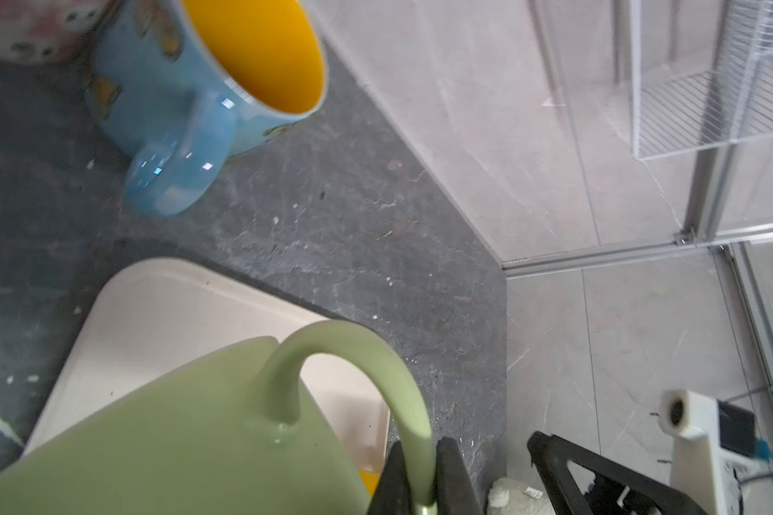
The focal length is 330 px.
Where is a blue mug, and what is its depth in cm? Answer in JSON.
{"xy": [206, 76], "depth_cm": 14.5}
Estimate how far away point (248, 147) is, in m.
0.195
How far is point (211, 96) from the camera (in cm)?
14.9
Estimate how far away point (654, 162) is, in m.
0.541
